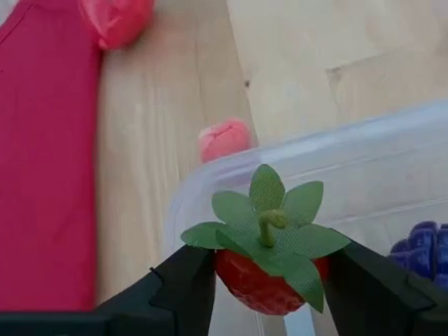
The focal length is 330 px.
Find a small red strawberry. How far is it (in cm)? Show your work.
Pixel: (273, 247)
Endpoints: (234, 192), (322, 287)
Span in the image = √((322 − 234)² + (287 − 192)²) = 129 px
Real span ≈ 3.5 cm
Distance from the camera = focal length × real span / span in the image = 330 × 3.5 / 129 = 9.0 cm
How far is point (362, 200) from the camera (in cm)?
15.9
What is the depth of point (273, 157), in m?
0.125
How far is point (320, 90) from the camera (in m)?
0.186
